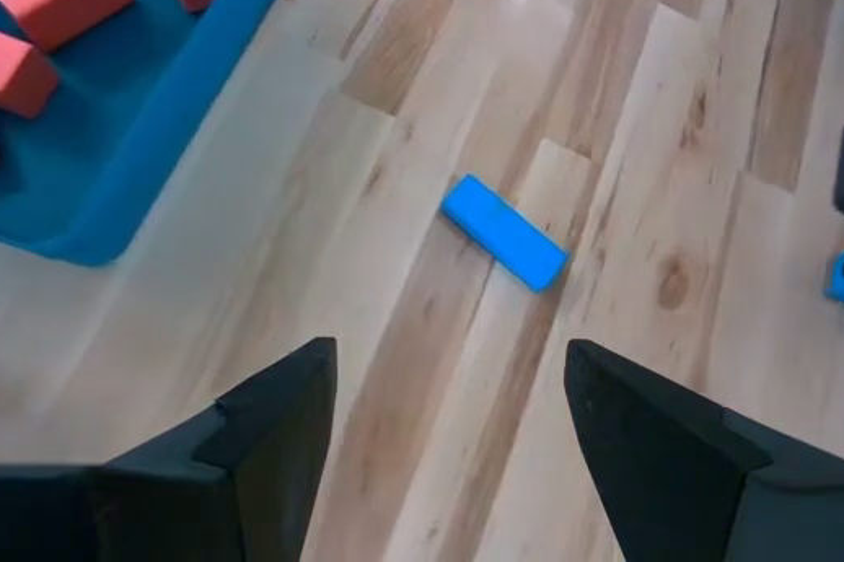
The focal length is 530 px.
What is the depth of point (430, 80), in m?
0.330
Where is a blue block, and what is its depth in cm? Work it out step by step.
Pixel: (476, 209)
Edges: (454, 189), (555, 276)
Span in the image = √((555 − 454)² + (276 − 189)²) = 133 px
Real span ≈ 7.5 cm
Distance = focal length × real span ÷ span in the image = 530 × 7.5 ÷ 133 = 29.9 cm
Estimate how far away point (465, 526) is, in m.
0.270
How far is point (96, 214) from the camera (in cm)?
22.7
